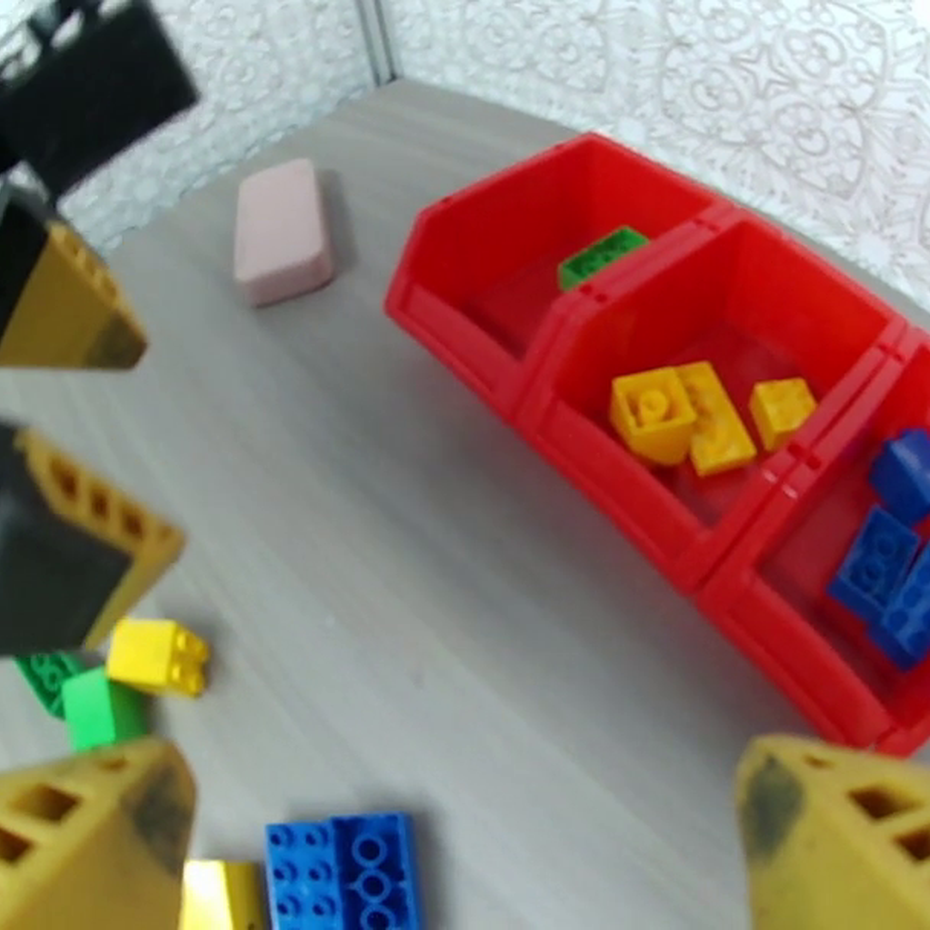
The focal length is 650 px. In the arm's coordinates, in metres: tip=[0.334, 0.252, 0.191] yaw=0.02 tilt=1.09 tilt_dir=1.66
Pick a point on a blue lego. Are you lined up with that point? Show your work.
Blue lego: at (343, 874)
Spot straight below the gripper: (534, 828)
Offset right in the image ≈ -0.077 m
Offset up in the image ≈ -0.022 m
Image right, in the arm's axes = (cos(yaw), sin(yaw)) = (cos(0.02), sin(0.02)) = (1.000, 0.020)
Image up, in the arm's axes = (-sin(yaw), cos(yaw)) = (-0.020, 1.000)
Move = offset right × image right + offset up × image up = -0.077 × (1.000, 0.020) + (-0.022) × (-0.020, 1.000) = (-0.077, -0.024) m
Target = tip + move = (0.334, 0.252) + (-0.077, -0.024) = (0.257, 0.228) m
Distance to move = √((-0.077)² + (-0.024)²) = 0.081 m
Lined up (within 0.02 m)? 0.081 ≥ 0.02, so no
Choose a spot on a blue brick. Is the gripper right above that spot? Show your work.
Blue brick: at (869, 572)
Spot straight below the gripper: (534, 828)
Offset right in the image ≈ 0.168 m
Offset up in the image ≈ 0.096 m
Image right, in the arm's axes = (cos(yaw), sin(yaw)) = (cos(0.02), sin(0.02)) = (1.000, 0.020)
Image up, in the arm's axes = (-sin(yaw), cos(yaw)) = (-0.020, 1.000)
Move = offset right × image right + offset up × image up = 0.168 × (1.000, 0.020) + 0.096 × (-0.020, 1.000) = (0.166, 0.099) m
Target = tip + move = (0.334, 0.252) + (0.166, 0.099) = (0.500, 0.351) m
Distance to move = √(0.166² + 0.099²) = 0.193 m
Lined up (within 0.02 m)? 0.193 ≥ 0.02, so no
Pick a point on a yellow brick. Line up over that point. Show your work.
Yellow brick: at (721, 447)
Spot straight below the gripper: (534, 828)
Offset right in the image ≈ 0.103 m
Offset up in the image ≈ 0.174 m
Image right, in the arm's axes = (cos(yaw), sin(yaw)) = (cos(0.02), sin(0.02)) = (1.000, 0.020)
Image up, in the arm's axes = (-sin(yaw), cos(yaw)) = (-0.020, 1.000)
Move = offset right × image right + offset up × image up = 0.103 × (1.000, 0.020) + 0.174 × (-0.020, 1.000) = (0.100, 0.176) m
Target = tip + move = (0.334, 0.252) + (0.100, 0.176) = (0.434, 0.428) m
Distance to move = √(0.100² + 0.176²) = 0.202 m
Lined up before the move (within 0.02 m)? 0.202 ≥ 0.02, so no
